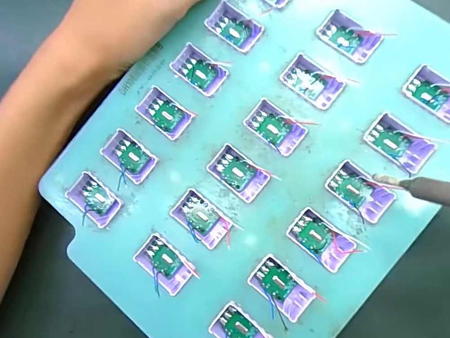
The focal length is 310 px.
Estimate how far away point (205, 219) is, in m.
0.17
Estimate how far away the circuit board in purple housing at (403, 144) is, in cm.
16.5
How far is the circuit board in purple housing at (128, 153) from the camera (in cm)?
18.4
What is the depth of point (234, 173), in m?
0.17
